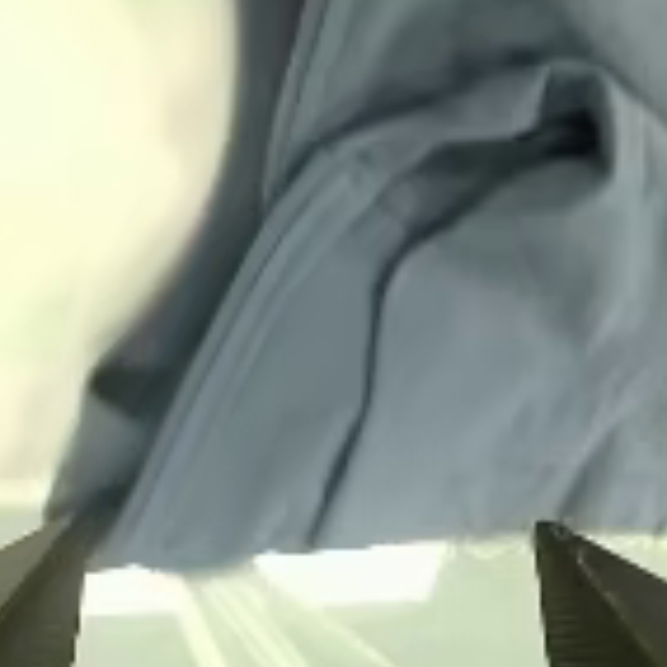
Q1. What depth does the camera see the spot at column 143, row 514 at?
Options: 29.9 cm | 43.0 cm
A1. 29.9 cm

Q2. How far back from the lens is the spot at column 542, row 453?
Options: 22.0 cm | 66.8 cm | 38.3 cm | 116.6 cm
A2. 38.3 cm

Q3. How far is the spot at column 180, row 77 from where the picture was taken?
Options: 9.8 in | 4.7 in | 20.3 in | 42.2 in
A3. 9.8 in

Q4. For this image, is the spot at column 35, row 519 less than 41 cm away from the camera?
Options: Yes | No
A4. Yes

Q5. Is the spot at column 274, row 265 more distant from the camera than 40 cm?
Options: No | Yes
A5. No

